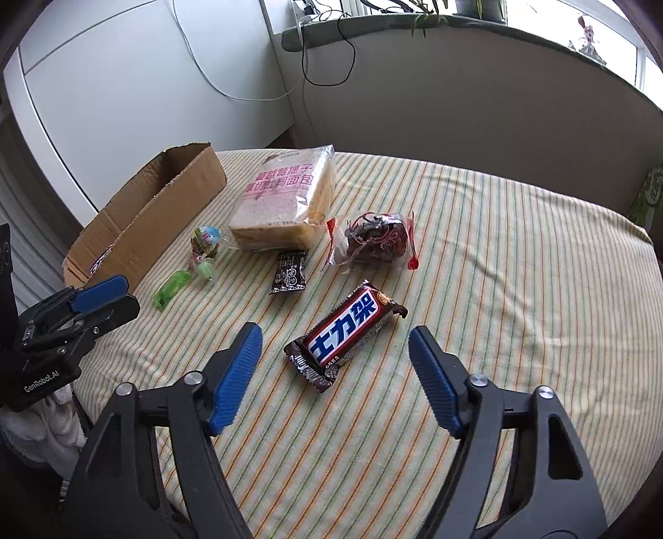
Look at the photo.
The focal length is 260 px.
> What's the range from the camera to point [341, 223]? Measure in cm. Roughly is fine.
23
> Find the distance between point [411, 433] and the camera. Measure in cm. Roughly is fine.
12
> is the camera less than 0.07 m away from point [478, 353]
No.
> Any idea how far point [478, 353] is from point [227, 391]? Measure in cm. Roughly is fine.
15
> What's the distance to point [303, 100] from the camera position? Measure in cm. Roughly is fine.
64
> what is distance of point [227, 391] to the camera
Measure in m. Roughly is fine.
0.07
